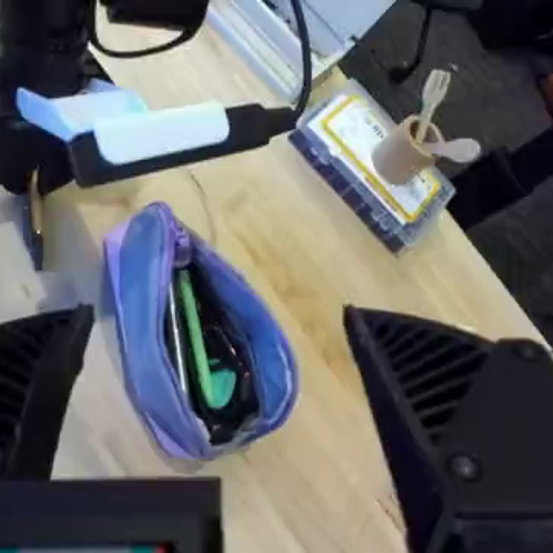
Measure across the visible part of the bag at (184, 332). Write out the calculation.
Real span ≈ 12.1 cm
Edges: (124, 369), (253, 292)
Span in the image = sqrt((253 - 124)^2 + (369 - 292)^2) = 150 px
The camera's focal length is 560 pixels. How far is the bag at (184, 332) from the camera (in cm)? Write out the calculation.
Depth = focal length * real span / span in the image = 560 * 12.1 / 150 = 45.2 cm
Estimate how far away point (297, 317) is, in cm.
57.2
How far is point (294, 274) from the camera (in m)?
0.593
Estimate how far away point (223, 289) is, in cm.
45.4
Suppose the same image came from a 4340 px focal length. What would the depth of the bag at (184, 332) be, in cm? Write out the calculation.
Depth = focal length * real span / span in the image = 4340 * 12.1 / 150 = 350.1 cm
